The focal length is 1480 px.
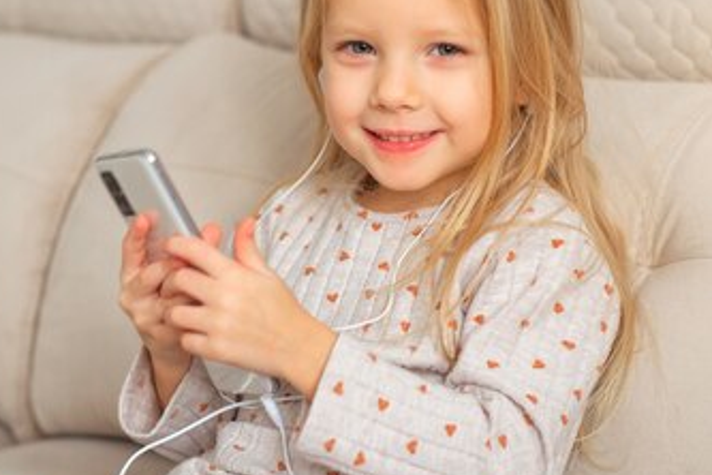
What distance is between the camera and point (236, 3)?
5.73ft

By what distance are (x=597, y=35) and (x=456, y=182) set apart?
242 mm

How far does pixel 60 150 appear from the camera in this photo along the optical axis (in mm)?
1687

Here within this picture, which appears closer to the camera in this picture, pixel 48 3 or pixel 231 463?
pixel 231 463

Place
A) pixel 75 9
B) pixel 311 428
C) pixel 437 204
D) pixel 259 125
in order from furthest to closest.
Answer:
1. pixel 75 9
2. pixel 259 125
3. pixel 437 204
4. pixel 311 428

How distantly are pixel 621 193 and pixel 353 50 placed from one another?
26 centimetres

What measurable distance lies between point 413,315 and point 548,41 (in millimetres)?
243

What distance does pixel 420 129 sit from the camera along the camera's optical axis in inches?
45.7

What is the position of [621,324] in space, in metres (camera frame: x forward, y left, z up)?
(1.18, -0.21, -0.07)

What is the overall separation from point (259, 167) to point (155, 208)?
364 mm

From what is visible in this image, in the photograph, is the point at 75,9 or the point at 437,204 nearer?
the point at 437,204

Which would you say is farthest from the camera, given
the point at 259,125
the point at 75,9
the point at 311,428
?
the point at 75,9

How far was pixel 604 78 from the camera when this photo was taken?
53.8 inches

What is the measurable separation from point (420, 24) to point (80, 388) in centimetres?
62

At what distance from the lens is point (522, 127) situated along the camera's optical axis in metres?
1.23

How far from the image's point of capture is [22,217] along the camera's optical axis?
167 centimetres

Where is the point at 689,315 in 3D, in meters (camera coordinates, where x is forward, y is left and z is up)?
(1.15, -0.26, -0.06)

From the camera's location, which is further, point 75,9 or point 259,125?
point 75,9

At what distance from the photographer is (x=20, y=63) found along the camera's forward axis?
71.2 inches

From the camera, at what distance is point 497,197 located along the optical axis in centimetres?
120

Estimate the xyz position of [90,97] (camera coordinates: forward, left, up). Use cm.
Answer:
(172, 31, 16)

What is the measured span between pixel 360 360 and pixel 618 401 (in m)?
0.22

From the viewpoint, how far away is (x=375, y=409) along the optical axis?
3.43 ft
